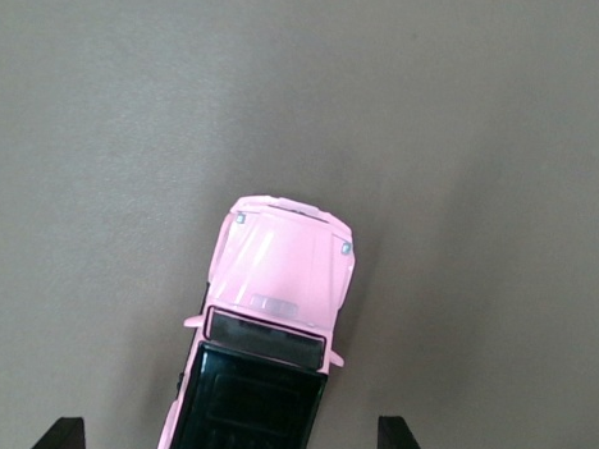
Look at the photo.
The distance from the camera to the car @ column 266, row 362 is 15.7 cm.
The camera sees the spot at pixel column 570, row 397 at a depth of 21.5 cm.
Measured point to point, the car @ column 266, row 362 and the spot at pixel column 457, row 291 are 9.3 cm apart.
